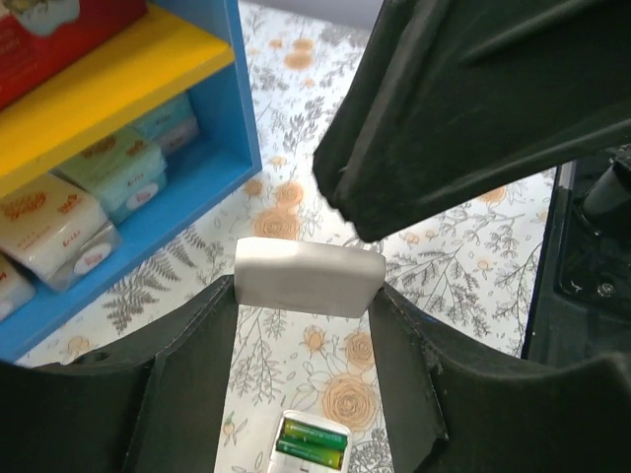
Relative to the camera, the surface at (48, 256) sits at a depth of twenty-nine centimetres.
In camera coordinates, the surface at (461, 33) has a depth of seven centimetres.
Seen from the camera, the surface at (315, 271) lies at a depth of twelve centimetres.
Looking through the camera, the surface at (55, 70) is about twenty-seven centimetres away.
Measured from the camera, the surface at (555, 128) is seven centimetres away.
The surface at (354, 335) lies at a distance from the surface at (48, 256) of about twenty-four centimetres.
